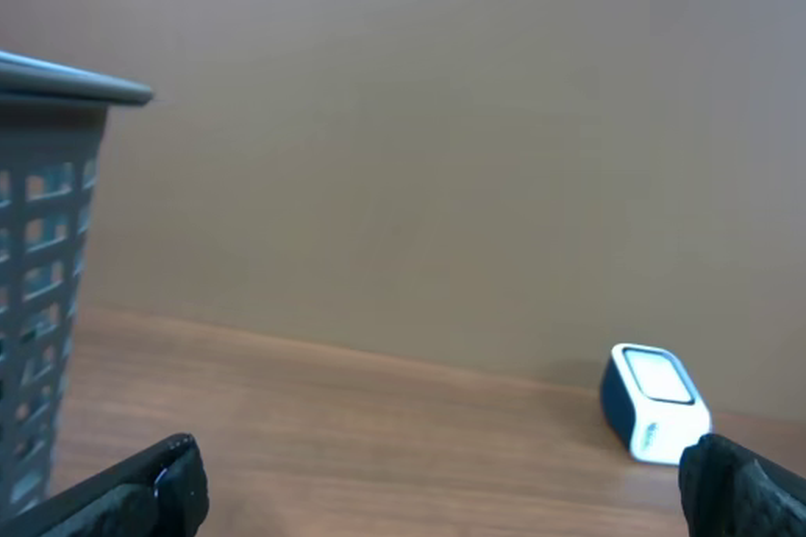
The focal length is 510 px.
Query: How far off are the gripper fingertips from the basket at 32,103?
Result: My estimate: 7.7 in.
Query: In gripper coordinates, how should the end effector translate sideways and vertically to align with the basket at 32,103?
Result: The gripper should go 5.9 in left and 2.0 in up.
